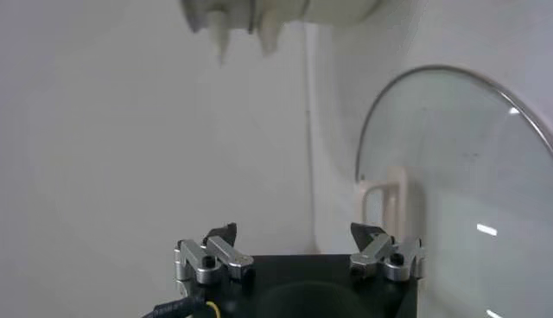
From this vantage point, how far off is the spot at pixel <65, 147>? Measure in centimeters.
61.1 centimeters.
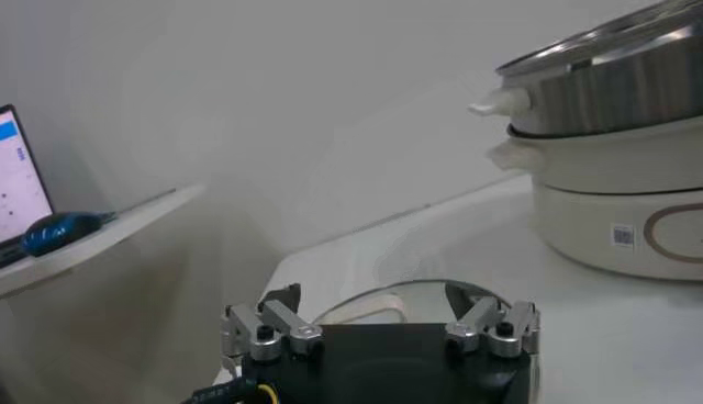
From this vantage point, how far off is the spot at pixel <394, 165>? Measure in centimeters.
71.1 centimeters.
